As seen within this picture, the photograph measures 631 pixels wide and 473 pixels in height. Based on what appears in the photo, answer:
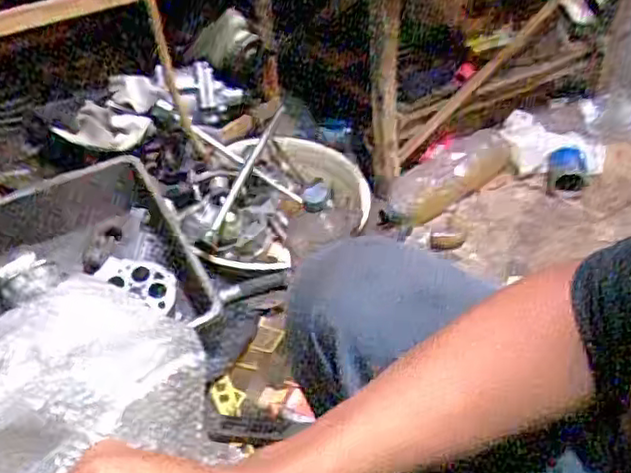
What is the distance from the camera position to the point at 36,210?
1.115m

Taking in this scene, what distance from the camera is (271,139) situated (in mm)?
1298

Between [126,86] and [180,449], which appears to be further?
[126,86]

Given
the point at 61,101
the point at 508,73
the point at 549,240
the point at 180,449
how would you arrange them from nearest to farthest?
the point at 180,449 < the point at 61,101 < the point at 549,240 < the point at 508,73

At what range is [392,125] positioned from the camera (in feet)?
4.004

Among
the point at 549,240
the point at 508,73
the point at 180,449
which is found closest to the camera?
the point at 180,449

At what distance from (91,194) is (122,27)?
27.6 centimetres

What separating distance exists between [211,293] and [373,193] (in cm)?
37.8

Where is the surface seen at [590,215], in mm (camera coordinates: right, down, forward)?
(515, -40, 1255)

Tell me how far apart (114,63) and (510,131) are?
2.515 feet

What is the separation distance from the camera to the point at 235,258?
1130 mm

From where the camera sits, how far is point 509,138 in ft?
4.354

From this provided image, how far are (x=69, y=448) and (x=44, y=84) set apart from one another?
24.49 inches

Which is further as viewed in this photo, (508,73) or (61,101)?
(508,73)

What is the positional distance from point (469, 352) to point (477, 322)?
24 mm

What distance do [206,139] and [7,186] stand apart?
13.12 inches

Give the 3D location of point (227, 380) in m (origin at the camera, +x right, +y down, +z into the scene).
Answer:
(-0.132, 0.215, 1.000)

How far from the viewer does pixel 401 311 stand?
1.168 metres

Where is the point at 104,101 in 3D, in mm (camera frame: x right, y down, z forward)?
(-360, -230, 1142)

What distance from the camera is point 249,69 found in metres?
1.263

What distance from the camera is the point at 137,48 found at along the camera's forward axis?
1.098m

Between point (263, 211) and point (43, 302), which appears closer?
point (43, 302)

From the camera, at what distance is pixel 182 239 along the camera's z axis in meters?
1.106
